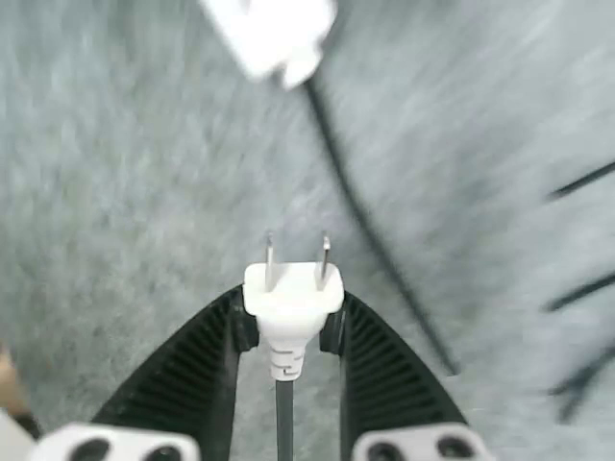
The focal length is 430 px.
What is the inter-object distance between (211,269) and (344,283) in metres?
0.054

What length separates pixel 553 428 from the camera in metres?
0.236

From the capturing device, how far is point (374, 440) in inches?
2.90

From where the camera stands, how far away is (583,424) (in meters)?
0.239

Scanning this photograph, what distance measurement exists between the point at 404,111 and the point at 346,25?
35 millimetres

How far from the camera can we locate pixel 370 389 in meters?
0.089

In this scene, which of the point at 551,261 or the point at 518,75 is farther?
the point at 551,261

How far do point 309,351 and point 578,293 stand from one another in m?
0.125

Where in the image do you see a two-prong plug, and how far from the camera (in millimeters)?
(290, 293), 112 millimeters

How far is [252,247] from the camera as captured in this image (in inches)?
6.51

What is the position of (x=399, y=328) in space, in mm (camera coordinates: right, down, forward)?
(36, 43, 192)

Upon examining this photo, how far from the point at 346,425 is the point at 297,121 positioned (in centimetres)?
10.1

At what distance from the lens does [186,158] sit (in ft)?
0.486

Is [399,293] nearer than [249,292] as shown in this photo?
No

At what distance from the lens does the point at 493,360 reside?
208 mm

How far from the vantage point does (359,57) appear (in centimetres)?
14.2

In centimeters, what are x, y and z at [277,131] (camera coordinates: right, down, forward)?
(-1.4, -3.4, 14.9)

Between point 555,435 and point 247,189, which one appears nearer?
point 247,189
